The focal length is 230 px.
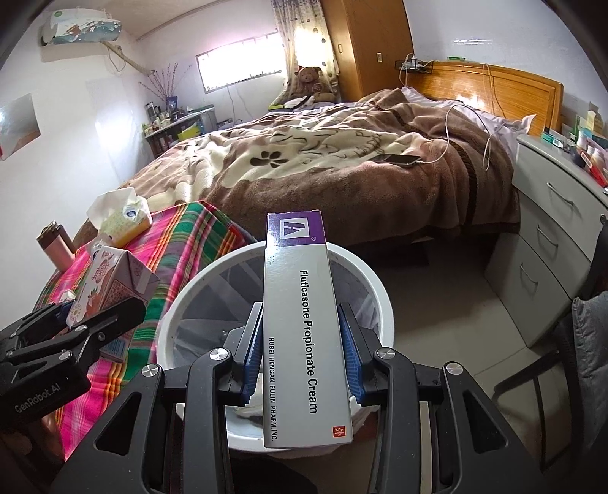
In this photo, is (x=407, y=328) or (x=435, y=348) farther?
(x=407, y=328)

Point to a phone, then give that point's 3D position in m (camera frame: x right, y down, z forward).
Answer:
(399, 160), at (0.277, -0.252, 0.563)

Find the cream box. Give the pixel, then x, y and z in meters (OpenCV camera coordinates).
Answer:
(304,334), at (0.003, 0.036, 0.098)

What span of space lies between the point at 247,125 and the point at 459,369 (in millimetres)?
1583

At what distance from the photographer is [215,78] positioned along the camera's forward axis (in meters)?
1.965

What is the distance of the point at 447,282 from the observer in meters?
0.747

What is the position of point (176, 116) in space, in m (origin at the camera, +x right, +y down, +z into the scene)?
(-1.311, -1.461, 1.954)

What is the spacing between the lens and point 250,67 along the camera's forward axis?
1939 mm

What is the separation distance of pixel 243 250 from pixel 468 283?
84.4cm

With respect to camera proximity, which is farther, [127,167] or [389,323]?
[127,167]

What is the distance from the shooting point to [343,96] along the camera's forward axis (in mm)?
2049

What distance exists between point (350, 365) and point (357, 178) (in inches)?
20.17

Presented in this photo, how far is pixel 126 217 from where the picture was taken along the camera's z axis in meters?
0.384

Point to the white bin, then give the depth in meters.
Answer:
(380, 300), 0.199 meters

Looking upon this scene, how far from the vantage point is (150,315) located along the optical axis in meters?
0.242

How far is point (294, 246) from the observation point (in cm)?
13.2

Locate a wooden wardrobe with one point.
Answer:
(365, 46)

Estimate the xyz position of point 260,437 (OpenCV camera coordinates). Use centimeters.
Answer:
(-2.9, 14.2, 13.7)

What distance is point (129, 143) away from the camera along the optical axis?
1.654 m

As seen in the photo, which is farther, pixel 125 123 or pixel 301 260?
pixel 125 123

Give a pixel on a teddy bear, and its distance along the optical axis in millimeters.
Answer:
[310,82], 1960 millimeters

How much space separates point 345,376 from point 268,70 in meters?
2.819

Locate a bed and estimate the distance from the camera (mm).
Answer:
[342,160], 660 mm
